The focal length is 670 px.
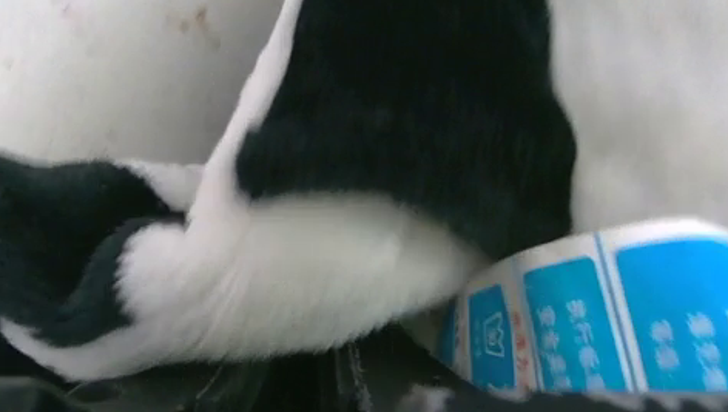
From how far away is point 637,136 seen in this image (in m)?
0.14

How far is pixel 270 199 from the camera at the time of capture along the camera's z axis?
0.312 feet

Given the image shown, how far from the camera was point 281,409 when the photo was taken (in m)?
0.10

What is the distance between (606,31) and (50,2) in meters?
0.16

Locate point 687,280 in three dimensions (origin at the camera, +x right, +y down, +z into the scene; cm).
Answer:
(4.3, 1.0, 9.2)

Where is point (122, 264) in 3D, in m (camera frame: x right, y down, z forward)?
(-0.033, 0.008, 0.090)

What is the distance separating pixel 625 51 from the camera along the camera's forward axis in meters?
0.15

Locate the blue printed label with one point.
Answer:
(665,321)

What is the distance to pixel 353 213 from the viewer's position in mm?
100

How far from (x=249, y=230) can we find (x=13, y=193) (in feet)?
0.14

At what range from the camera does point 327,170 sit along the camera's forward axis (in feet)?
0.33

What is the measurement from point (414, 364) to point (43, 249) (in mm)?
60

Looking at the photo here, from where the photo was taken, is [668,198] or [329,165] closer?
[329,165]

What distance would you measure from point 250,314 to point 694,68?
0.373ft

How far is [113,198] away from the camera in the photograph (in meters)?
0.11

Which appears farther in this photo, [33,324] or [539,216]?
[539,216]

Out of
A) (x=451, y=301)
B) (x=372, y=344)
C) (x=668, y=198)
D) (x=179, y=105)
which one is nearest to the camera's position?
(x=372, y=344)

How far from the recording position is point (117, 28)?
209mm
